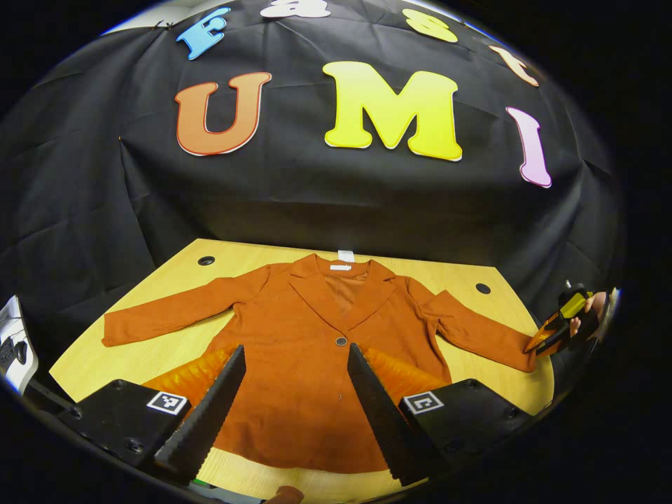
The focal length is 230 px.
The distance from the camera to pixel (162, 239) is 654 mm.
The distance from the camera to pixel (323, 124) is 453 mm.
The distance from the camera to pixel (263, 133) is 464 mm.
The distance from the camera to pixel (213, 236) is 686 mm.
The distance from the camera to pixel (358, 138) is 466 mm.
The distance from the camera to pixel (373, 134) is 460 mm.
